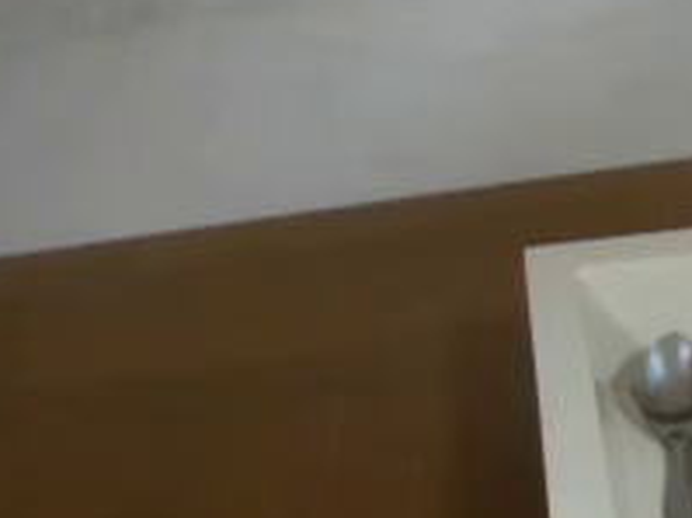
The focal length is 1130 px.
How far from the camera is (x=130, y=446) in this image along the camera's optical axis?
46.9 centimetres

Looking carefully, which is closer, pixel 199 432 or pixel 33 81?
pixel 199 432

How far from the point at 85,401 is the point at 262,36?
0.22m

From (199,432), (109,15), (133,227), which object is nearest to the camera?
(199,432)

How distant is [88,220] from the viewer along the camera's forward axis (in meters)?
0.67

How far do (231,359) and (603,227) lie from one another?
0.20 m

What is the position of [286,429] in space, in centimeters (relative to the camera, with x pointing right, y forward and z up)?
(-2.3, 45.7, -6.9)

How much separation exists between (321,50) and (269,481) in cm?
26.9

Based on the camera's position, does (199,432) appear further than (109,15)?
No

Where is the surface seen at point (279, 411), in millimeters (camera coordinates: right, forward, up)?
(-26, 470, -64)

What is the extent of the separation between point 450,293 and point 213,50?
0.19 meters

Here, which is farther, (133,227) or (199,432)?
(133,227)

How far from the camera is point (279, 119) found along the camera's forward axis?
2.073ft

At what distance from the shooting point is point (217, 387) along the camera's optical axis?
19.58 inches

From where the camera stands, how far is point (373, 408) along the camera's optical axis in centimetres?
45.8

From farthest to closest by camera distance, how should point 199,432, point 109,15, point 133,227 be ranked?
point 133,227
point 109,15
point 199,432

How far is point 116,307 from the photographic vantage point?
1.935 ft

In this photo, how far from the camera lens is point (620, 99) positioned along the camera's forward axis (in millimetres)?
610

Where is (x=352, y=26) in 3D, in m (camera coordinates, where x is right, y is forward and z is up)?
(0.006, 0.607, 0.121)

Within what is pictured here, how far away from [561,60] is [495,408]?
240 mm

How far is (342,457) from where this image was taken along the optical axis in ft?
1.42

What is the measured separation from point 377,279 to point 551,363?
19.4 centimetres

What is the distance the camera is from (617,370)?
42.5 cm
